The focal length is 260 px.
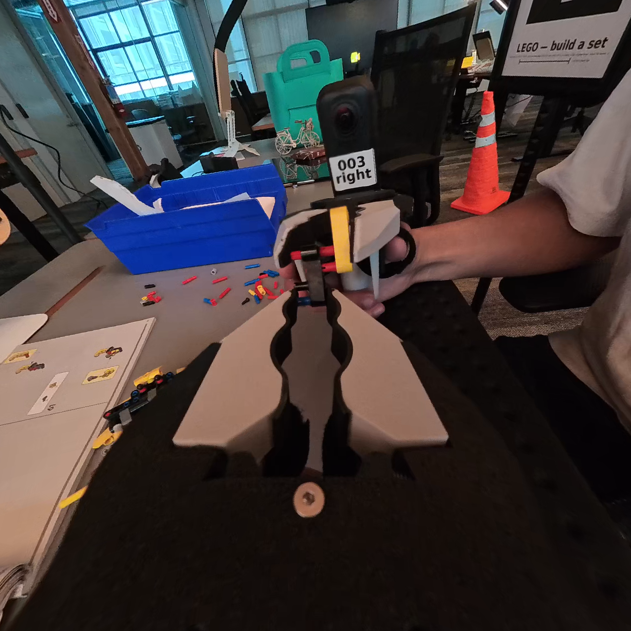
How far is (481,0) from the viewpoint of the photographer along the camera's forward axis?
12.918ft

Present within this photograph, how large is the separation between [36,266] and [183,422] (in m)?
3.434

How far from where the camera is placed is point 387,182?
1.060 metres

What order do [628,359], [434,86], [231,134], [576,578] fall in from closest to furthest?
[576,578], [628,359], [434,86], [231,134]

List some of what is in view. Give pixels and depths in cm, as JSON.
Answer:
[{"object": "blue bin", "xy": [191, 225], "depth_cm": 41.4}, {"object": "black beam", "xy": [315, 283], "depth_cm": 13.2}, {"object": "yellow beam", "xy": [341, 239], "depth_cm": 12.7}, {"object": "open instruction booklet", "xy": [68, 368], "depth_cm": 32.1}]

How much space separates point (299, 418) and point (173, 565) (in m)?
0.199

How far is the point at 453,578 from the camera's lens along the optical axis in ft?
0.134

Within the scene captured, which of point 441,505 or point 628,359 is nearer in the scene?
point 441,505

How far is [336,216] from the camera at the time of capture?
0.129 meters

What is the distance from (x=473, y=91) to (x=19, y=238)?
630.6 cm

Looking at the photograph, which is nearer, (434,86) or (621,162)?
(621,162)

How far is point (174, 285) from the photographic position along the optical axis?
0.436 meters

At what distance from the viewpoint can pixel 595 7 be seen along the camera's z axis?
0.375 m

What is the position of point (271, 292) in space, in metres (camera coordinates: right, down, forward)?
(-0.063, -0.033, 0.383)

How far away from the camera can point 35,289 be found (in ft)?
1.630

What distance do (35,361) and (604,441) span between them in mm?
633

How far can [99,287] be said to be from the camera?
0.468m

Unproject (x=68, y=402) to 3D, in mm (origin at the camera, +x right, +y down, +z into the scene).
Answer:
(-263, 92, 281)
